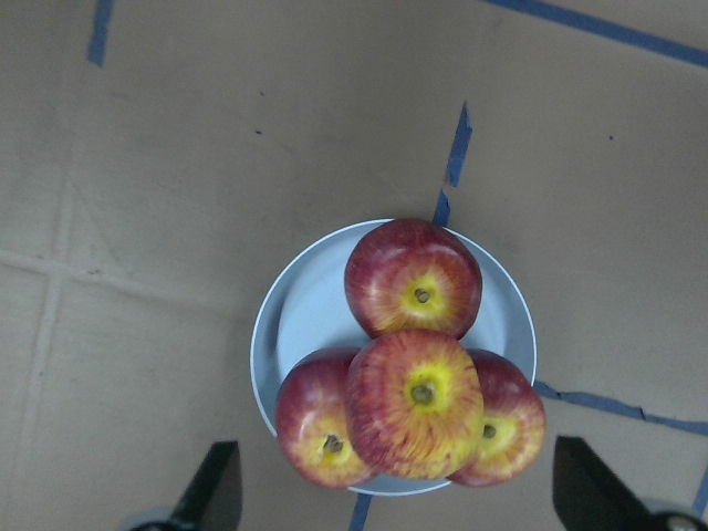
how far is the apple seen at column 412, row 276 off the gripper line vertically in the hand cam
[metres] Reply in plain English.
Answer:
The apple seen at column 412, row 276 is 0.043 m up.
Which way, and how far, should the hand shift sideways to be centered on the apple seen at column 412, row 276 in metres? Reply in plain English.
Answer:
It's 0.017 m to the right.
